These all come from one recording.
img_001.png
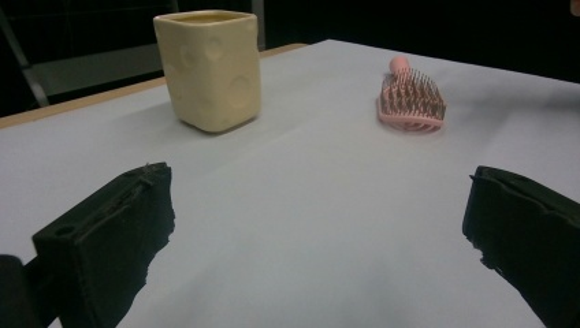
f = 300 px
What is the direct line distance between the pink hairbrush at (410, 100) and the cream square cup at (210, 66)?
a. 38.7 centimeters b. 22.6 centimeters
b
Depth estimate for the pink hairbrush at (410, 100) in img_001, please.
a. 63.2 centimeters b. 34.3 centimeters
b
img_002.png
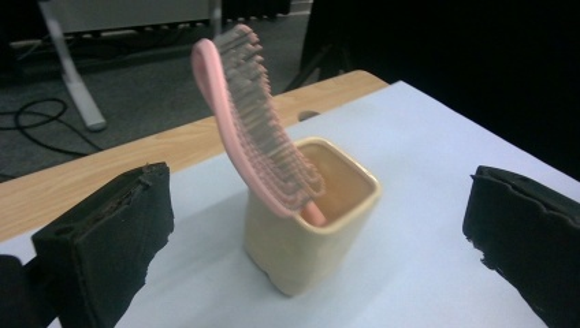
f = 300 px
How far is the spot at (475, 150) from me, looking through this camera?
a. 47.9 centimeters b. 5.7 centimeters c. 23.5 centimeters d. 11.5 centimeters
a
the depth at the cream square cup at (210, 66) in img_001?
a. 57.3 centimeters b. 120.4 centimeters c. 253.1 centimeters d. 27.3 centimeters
d
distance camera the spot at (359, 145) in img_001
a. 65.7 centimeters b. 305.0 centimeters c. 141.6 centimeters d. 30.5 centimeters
d
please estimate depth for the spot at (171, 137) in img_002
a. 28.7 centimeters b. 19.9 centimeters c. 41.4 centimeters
c
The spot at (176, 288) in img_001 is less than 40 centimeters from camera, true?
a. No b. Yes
b
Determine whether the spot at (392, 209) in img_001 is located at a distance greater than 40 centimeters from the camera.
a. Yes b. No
b
